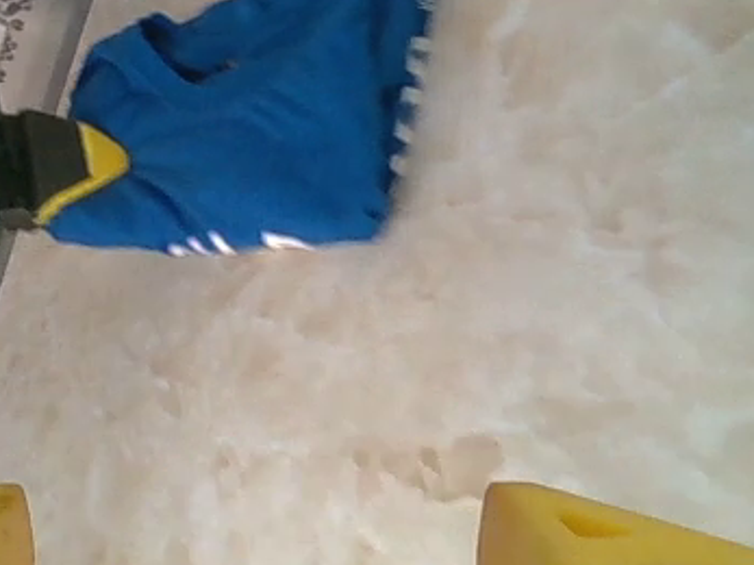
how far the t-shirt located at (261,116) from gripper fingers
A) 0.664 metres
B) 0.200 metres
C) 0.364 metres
C) 0.364 metres
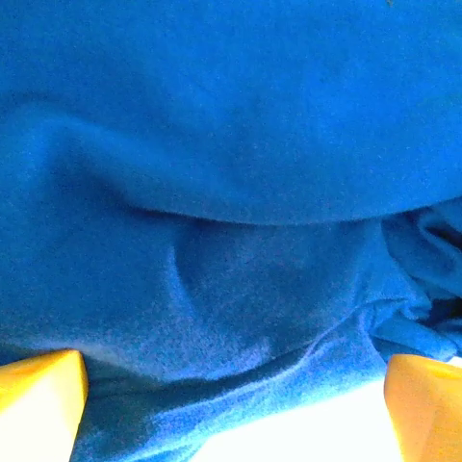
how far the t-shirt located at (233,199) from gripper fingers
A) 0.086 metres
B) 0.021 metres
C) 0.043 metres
C) 0.043 metres
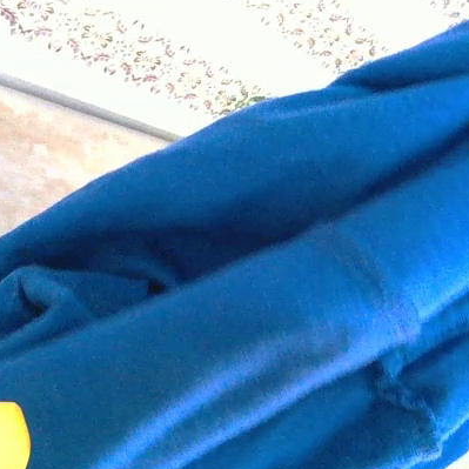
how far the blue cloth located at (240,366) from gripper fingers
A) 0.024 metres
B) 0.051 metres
A) 0.024 metres
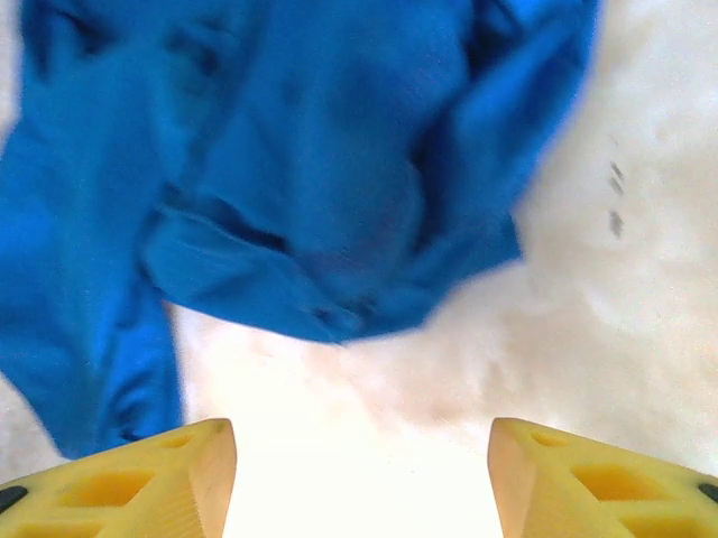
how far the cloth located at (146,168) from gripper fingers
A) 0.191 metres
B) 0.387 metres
A) 0.191 metres
